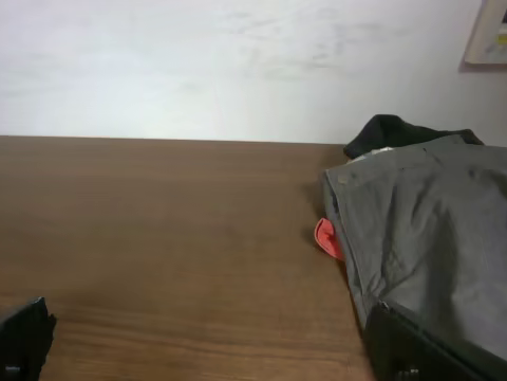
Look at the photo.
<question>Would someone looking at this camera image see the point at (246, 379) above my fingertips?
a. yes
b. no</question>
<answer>b. no</answer>
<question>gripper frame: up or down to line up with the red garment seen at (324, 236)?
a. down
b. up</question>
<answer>a. down</answer>
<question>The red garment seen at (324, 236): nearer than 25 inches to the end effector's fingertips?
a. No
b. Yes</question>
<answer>b. Yes</answer>
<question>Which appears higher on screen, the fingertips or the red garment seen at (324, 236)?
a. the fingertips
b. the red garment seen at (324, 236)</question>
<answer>b. the red garment seen at (324, 236)</answer>
